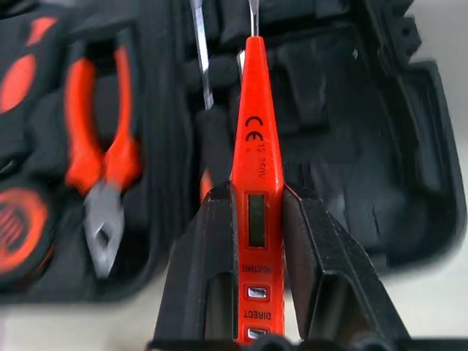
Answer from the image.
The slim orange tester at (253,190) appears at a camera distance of 90 mm.
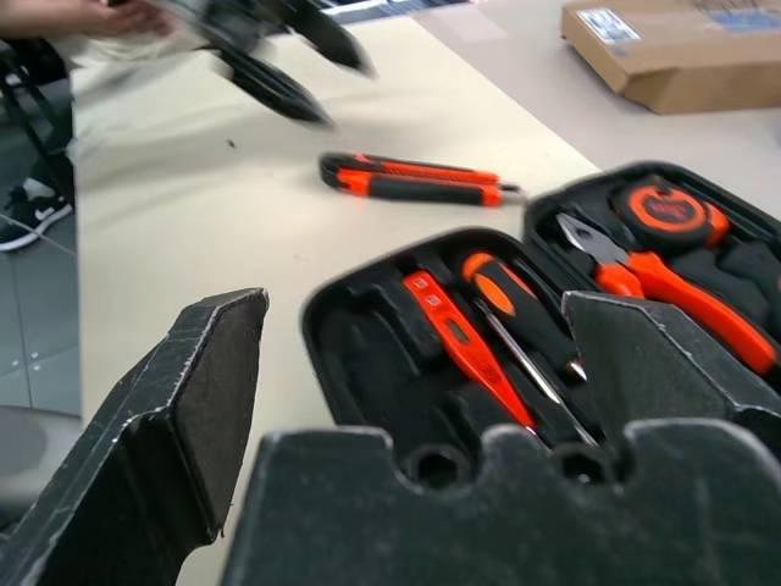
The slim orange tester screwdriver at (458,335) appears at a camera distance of 253 mm.
